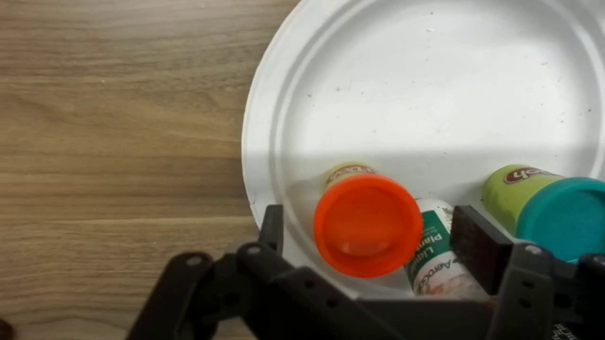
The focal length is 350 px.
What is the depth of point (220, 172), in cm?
20.9
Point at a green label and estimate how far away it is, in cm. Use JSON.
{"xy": [438, 250], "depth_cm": 15.9}
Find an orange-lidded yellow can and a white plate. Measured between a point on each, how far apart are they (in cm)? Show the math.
Orange-lidded yellow can: pixel (366, 227), depth ≈ 16.3 cm
White plate: pixel (439, 80), depth ≈ 19.4 cm
Difference across the image ≈ 9.0 cm
Depth difference = 19.4 - 16.3 = 3.1 cm
Straight-line distance = √(difference across the image² + depth difference²) = √(9.0² + 3.1²) = 9.5 cm
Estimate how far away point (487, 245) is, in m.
0.130
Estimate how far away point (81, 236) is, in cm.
21.9
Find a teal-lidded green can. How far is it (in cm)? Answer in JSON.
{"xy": [562, 217], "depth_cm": 16.4}
